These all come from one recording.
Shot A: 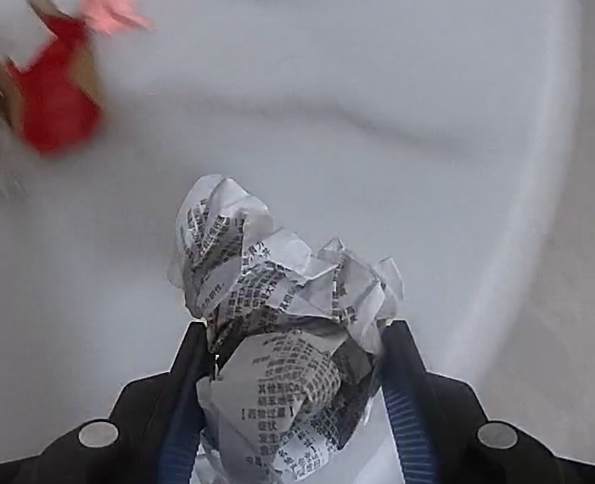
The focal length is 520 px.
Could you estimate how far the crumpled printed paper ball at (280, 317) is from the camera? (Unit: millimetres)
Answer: From the lens, the crumpled printed paper ball at (280, 317) is about 104 millimetres away.
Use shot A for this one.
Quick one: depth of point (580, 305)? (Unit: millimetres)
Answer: Looking through the camera, point (580, 305) is about 860 millimetres away.
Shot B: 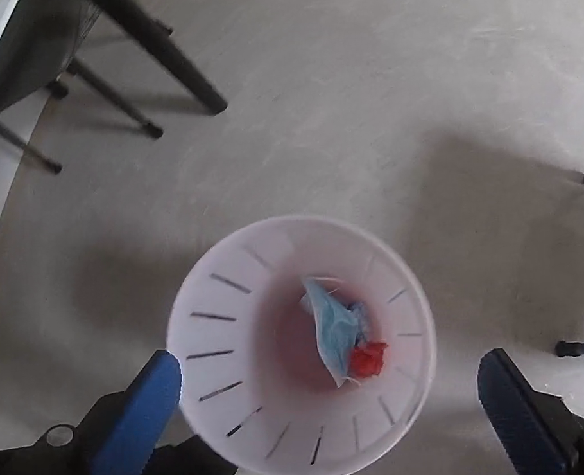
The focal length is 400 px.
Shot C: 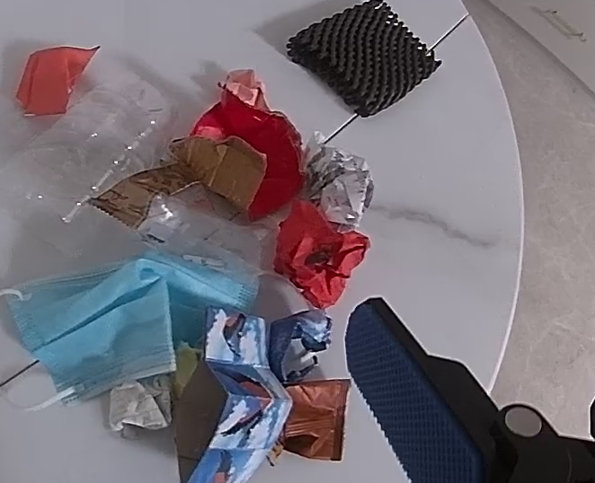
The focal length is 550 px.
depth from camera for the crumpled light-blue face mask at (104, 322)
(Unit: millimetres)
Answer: The camera sees the crumpled light-blue face mask at (104, 322) at a depth of 294 millimetres.
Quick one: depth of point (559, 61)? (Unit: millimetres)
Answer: Judging by eye, point (559, 61) is 1859 millimetres from the camera.
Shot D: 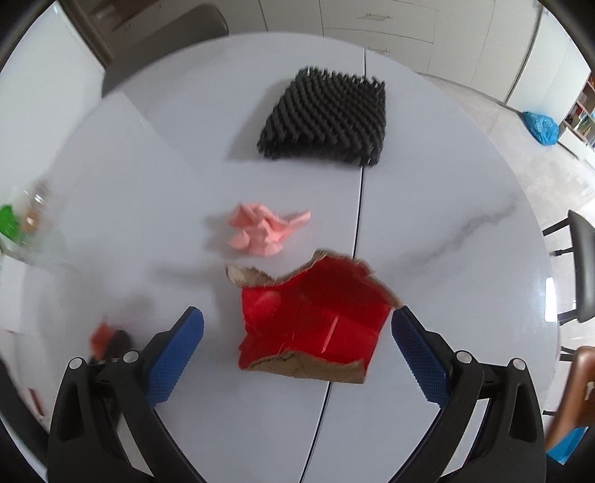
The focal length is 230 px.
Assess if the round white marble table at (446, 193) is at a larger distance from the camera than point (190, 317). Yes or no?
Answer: Yes
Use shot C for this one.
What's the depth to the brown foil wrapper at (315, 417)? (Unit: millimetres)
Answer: Looking through the camera, the brown foil wrapper at (315, 417) is about 327 millimetres away.
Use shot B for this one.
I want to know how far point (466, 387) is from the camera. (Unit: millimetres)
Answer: Seen from the camera, point (466, 387) lies at a depth of 749 millimetres.
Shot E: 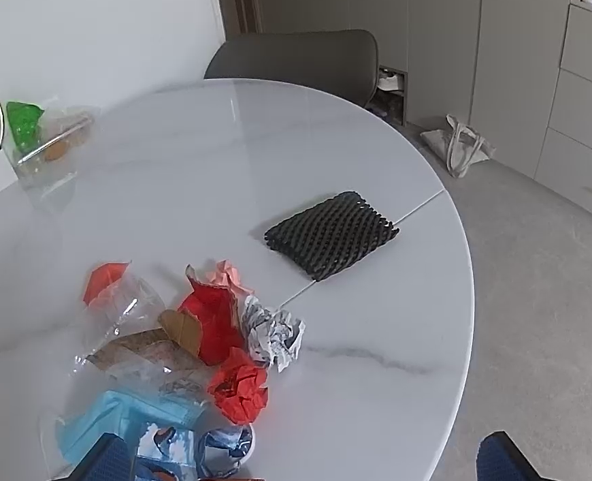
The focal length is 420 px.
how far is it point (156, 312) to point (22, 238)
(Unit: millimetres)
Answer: A straight line from point (156, 312) to point (22, 238) would be 352 millimetres long.
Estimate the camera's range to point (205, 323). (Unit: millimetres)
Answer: The range from the camera to point (205, 323) is 382 millimetres.
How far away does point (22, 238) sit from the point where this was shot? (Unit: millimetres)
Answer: Judging by eye, point (22, 238) is 598 millimetres from the camera.
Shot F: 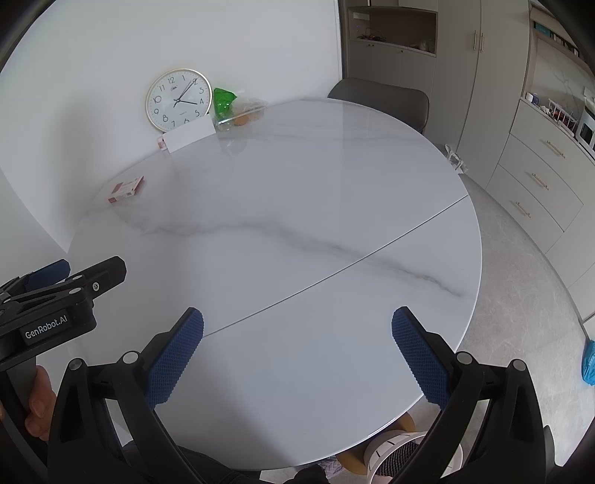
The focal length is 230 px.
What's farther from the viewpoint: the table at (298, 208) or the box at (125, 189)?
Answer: Between the table at (298, 208) and the box at (125, 189), the object deeper in the scene is the box.
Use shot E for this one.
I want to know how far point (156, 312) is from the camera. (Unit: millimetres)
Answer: Relative to the camera, point (156, 312) sits at a depth of 441 millimetres.
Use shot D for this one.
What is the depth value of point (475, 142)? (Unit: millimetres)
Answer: The camera is separated from point (475, 142) by 161 millimetres.
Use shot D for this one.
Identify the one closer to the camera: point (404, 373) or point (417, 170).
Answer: Between point (417, 170) and point (404, 373), the nearer to the camera turns out to be point (404, 373).
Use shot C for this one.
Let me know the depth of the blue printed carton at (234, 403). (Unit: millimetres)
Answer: The photo places the blue printed carton at (234, 403) at a depth of 274 millimetres.
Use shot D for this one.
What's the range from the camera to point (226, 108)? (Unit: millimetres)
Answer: The photo places point (226, 108) at a depth of 219 millimetres.
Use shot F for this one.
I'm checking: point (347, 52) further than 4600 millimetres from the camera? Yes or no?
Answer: No
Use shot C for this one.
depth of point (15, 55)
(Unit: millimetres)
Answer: The photo places point (15, 55) at a depth of 391 millimetres.
